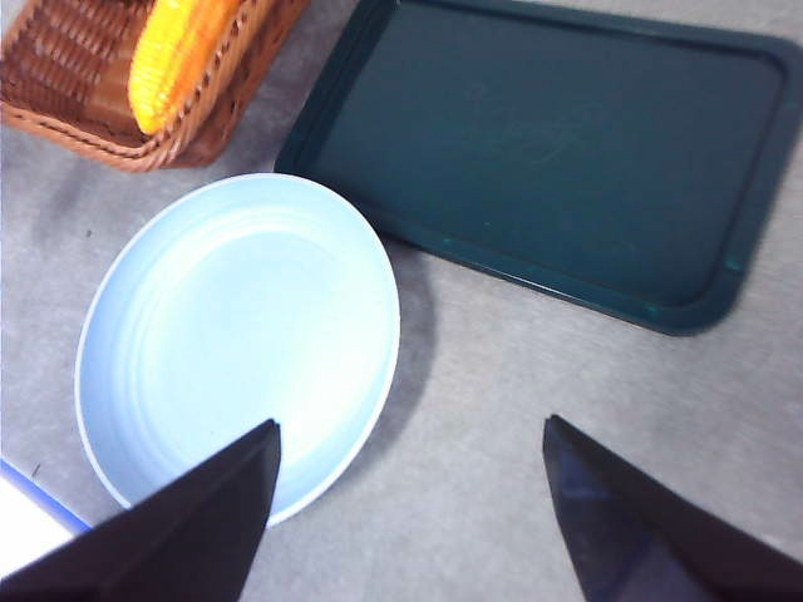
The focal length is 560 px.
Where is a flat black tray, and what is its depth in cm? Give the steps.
Location: (552, 151)
Opposite edges: (332, 53), (773, 203)
Span in pixels = sqrt((773 - 332)^2 + (203 - 53)^2) = 466 px
Real span: about 27.1 cm
Distance = focal length * real span / span in pixels = 560 * 27.1 / 466 = 32.6 cm
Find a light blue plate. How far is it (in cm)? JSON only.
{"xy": [240, 331], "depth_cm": 33.2}
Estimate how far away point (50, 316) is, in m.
0.38
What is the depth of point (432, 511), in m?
0.27
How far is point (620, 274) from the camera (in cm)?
27.5
